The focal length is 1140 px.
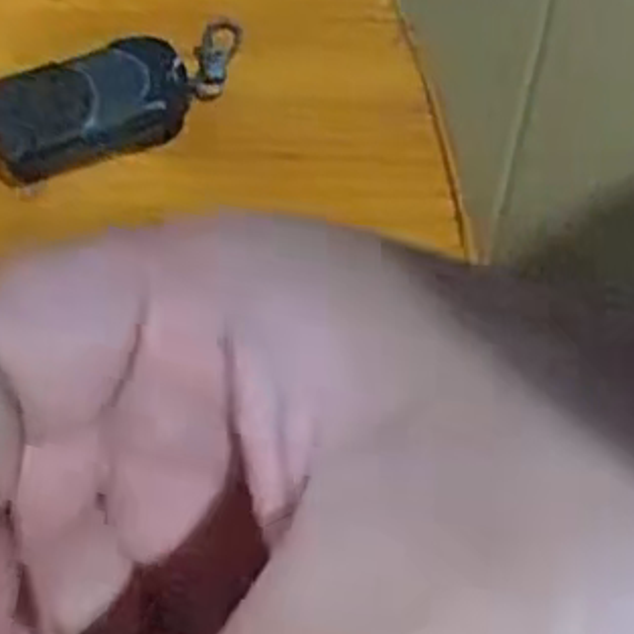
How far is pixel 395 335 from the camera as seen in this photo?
149 mm

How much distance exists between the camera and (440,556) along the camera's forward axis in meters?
0.13

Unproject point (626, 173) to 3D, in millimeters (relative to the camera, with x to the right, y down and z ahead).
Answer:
(156, -72, 590)

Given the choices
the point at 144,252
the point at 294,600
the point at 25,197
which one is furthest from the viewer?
the point at 25,197

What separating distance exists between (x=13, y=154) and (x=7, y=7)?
0.225 feet

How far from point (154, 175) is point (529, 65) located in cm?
26.1

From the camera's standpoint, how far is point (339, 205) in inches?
13.97

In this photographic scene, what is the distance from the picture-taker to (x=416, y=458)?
0.451ft

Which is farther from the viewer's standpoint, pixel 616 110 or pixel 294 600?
pixel 616 110

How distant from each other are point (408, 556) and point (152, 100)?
251 millimetres

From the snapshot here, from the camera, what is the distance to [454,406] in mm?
143

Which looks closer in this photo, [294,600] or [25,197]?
[294,600]

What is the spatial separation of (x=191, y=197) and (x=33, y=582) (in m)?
0.20

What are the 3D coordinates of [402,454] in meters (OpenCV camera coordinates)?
(0.010, 0.017, 0.138)

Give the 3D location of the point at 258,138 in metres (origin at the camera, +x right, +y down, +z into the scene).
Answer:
(-0.018, -0.055, 0.362)

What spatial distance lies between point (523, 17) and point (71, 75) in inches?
9.94

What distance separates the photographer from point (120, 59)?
1.179ft

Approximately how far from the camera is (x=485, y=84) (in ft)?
1.87

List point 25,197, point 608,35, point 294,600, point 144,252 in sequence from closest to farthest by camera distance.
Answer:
point 294,600 < point 144,252 < point 25,197 < point 608,35

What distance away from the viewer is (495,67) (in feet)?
1.84

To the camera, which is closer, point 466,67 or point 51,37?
point 51,37

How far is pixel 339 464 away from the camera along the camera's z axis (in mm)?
139

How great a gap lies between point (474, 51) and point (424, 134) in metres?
0.21
